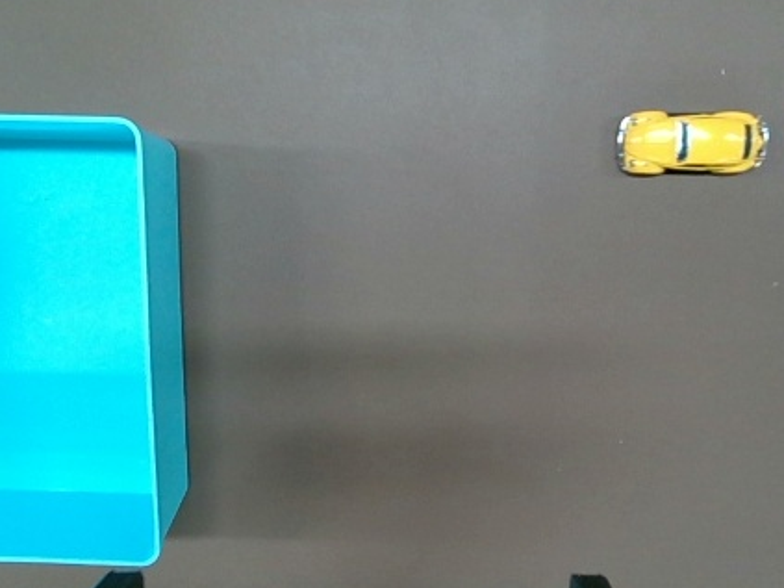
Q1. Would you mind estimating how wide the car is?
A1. 0.042 meters

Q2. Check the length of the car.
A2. 0.116 meters

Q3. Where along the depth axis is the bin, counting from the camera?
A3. 0.523 meters

